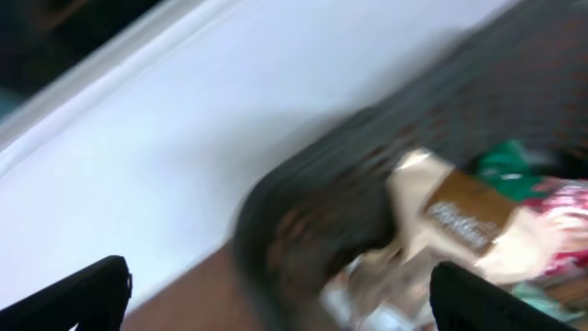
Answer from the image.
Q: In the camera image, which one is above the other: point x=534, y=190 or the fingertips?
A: In the camera image, point x=534, y=190 is above the fingertips.
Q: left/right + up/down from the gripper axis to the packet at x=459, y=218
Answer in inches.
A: Move 7.3 inches right and 4.8 inches down.
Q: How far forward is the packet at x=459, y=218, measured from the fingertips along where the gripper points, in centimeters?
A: Around 19.8 centimeters forward.
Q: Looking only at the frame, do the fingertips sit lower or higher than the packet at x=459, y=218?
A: In the frame, the fingertips appear lower than the packet at x=459, y=218.
